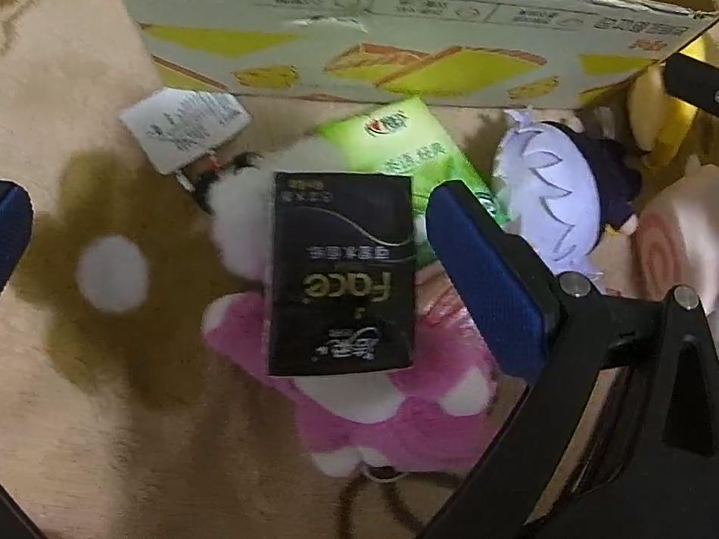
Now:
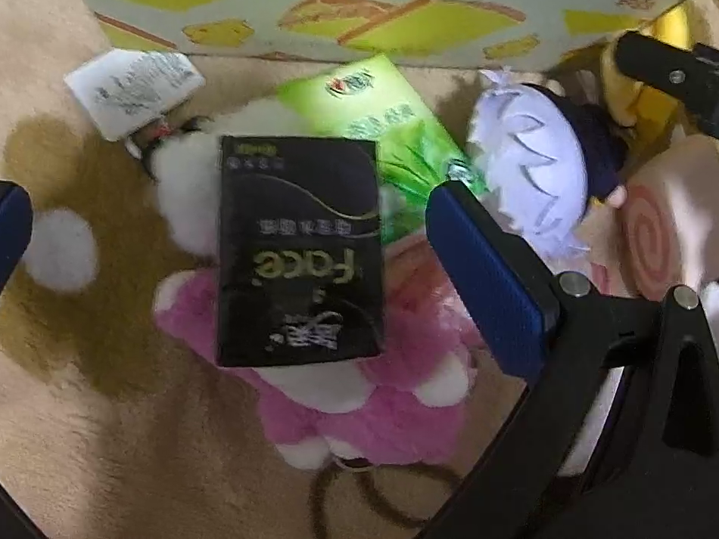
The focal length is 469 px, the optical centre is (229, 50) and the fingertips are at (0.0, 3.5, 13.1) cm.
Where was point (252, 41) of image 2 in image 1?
[297, 84]
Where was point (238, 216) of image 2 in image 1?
[290, 243]
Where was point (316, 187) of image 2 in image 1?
[359, 217]
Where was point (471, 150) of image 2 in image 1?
[495, 184]
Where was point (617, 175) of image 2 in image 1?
[631, 204]
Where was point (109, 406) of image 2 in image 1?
[153, 418]
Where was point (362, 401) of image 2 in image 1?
[393, 411]
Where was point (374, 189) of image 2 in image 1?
[409, 219]
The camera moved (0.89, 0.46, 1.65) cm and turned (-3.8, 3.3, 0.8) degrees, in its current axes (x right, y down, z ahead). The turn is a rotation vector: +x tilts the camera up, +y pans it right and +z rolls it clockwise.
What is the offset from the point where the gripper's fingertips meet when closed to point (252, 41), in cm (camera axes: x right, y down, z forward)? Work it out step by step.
In image 1: (297, 84)
Lens distortion: small
With the camera's turn undone = (297, 84) rotated by (3.8, -3.3, -0.8) degrees = (270, 52)
Shift in x = 270 - 252 = 18 px
Pixels from centre = 270 - 229 = 41 px
Depth = (focal length * move right - pixels from centre * move ahead) / shift = (469 * 0.89 - 41 * 1.65) / 18 = (417.41 - 67.65) / 18 = 349.76 / 18 = 19.4 cm
Right of the camera = (x - centre x) * depth / focal length = (252 - 229) * 19.4 / 469 = 1.0 cm
Down from the camera = (y - centre y) * depth / focal length = (41 - 50) * 19.4 / 469 = -0.4 cm
Offset = (right, down, depth) - fingertips = (1.0, -0.4, 19.4) - (0.0, 3.5, 13.1) = (1.0, -3.9, 6.3) cm
Is that point where the fingertips would close? no
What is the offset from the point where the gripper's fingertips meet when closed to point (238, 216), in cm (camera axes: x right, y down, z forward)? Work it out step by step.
In image 1: (290, 243)
Lens distortion: too large to triangulate
Depth by eye ≈ 11.6 cm
Right of the camera ≈ 0.2 cm
Down from the camera ≈ 4.3 cm
Offset = (right, down, depth) - fingertips = (0.2, 4.3, 11.6) - (0.0, 3.5, 13.1) = (0.2, 0.8, -1.5) cm
Is that point where the fingertips would close? yes
